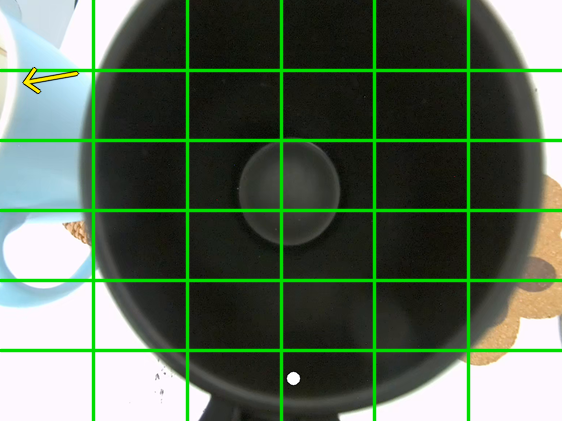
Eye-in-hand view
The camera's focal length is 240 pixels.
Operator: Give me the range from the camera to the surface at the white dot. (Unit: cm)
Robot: 5.8 centimetres.
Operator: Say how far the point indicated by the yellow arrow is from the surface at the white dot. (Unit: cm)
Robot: 11.9 centimetres.
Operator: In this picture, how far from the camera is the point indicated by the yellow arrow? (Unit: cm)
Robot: 7.7 centimetres.
